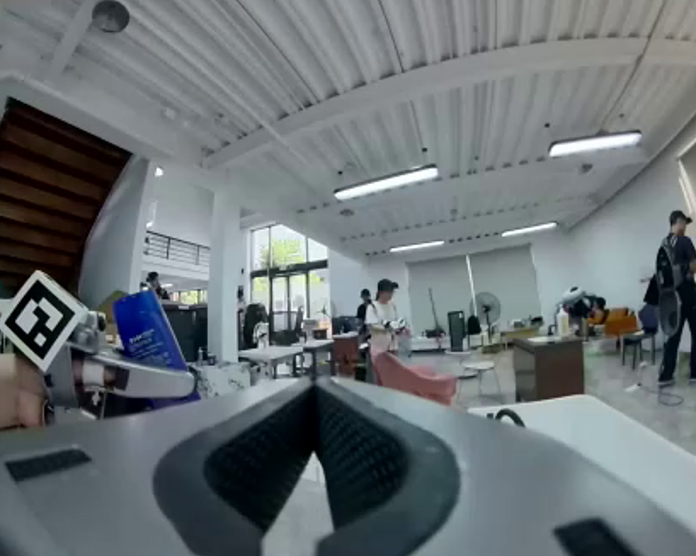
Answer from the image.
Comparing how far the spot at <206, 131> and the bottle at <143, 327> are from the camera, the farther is the spot at <206, 131>.
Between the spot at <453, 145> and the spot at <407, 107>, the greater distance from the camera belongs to the spot at <453, 145>.
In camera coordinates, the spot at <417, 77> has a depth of 1.6 metres.
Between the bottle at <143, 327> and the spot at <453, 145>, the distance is 3.1 metres.
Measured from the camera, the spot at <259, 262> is 5.3 metres away.
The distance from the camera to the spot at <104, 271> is 1.9 metres.
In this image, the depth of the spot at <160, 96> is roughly 1.4 metres.
